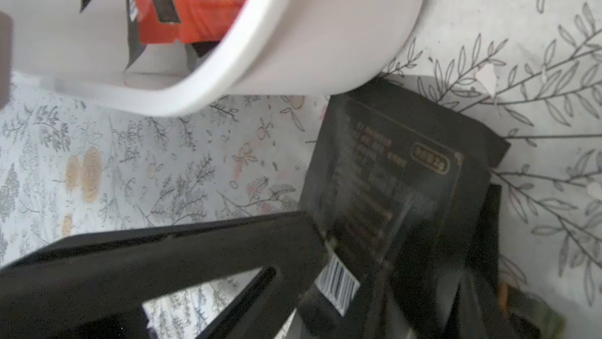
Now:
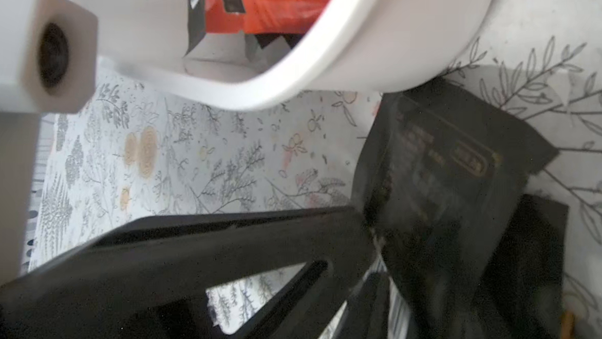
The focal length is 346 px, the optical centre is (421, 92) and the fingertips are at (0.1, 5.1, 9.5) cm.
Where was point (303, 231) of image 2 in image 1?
[246, 237]
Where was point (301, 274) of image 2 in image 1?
[252, 285]
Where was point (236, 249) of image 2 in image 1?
[169, 260]
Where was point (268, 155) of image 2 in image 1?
[218, 167]
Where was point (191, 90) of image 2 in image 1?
[124, 101]
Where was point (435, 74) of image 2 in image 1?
[375, 74]
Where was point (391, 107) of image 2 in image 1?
[338, 109]
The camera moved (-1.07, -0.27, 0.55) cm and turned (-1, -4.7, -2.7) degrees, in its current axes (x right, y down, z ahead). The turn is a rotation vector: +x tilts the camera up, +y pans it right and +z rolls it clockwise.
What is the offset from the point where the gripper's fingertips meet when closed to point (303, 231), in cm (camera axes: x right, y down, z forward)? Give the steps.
Match in image 1: (246, 237)
Lens distortion: small
Corrected for the turn = (246, 237) rotated by (1, 4.7, 2.7) degrees = (275, 217)
Parallax in x = 275 - 303 = -28 px
Pixels from centre = 275 - 421 = -146 px
Depth = (focal length × move right - pixels from centre × move ahead) / parallax = (346 × (-1.07) - (-146) × 0.55) / (-28) = (-370.22 - (-80.3)) / (-28) = -289.92 / (-28) = 10.4 cm
Right of the camera ≈ -3.6 cm
Down from the camera ≈ 3.9 cm
From the fingertips = (right, down, depth) - fingertips = (-3.6, 3.9, 10.4) - (0.1, 5.1, 9.5) = (-3.7, -1.2, 0.9) cm
Between the fingers? maybe
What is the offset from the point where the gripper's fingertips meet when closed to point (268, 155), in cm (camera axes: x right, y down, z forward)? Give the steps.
Match in image 1: (218, 167)
Lens distortion: small
Corrected for the turn = (218, 167) rotated by (1, 4.7, 2.7) degrees = (252, 149)
Parallax in x = 252 - 268 = -16 px
Pixels from centre = 252 - 421 = -169 px
Depth = (focal length × move right - pixels from centre × move ahead) / parallax = (346 × (-1.07) - (-169) × 0.55) / (-16) = (-370.22 - (-92.95)) / (-16) = -277.27 / (-16) = 17.3 cm
Right of the camera ≈ -7.7 cm
Down from the camera ≈ 2.9 cm
From the fingertips = (right, down, depth) - fingertips = (-7.7, 2.9, 17.3) - (0.1, 5.1, 9.5) = (-7.8, -2.2, 7.8) cm
Between the fingers? no
